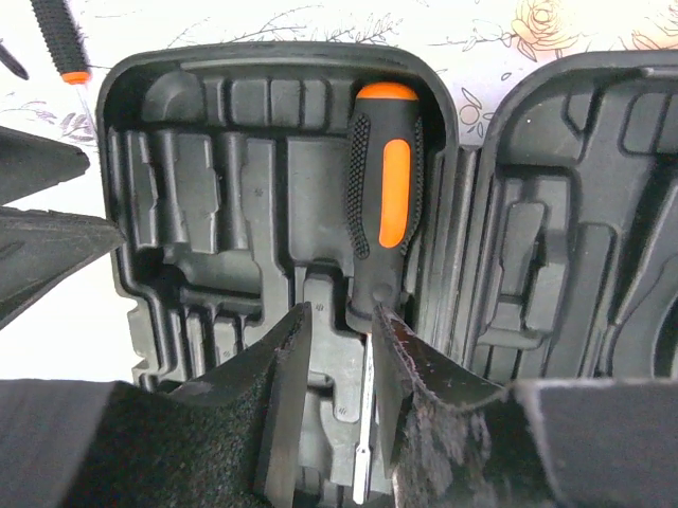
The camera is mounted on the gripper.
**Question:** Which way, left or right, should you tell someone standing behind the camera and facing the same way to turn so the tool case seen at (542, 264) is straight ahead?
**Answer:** Right

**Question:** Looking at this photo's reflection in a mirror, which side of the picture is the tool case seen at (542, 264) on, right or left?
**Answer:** Left

